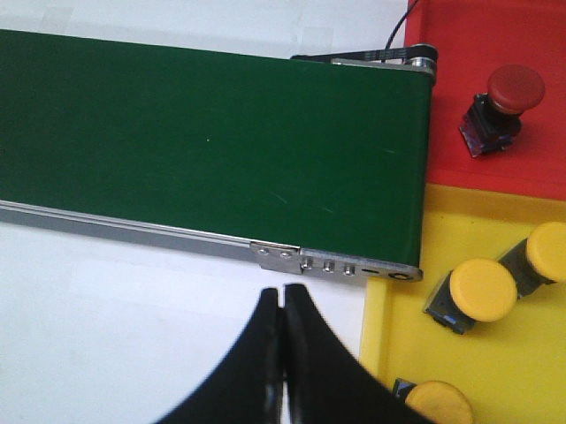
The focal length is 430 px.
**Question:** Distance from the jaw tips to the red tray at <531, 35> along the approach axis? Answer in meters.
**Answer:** Approx. 0.346 meters.

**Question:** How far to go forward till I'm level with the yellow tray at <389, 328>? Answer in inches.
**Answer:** That'd be 6.8 inches.

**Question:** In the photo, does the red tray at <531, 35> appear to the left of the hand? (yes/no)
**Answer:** no

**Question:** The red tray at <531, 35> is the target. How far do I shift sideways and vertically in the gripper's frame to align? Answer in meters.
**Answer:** It's 0.231 meters to the right and 0.072 meters up in the gripper's frame.

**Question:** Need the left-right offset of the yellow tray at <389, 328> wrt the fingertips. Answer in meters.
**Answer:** Should be 0.077 meters to the right.

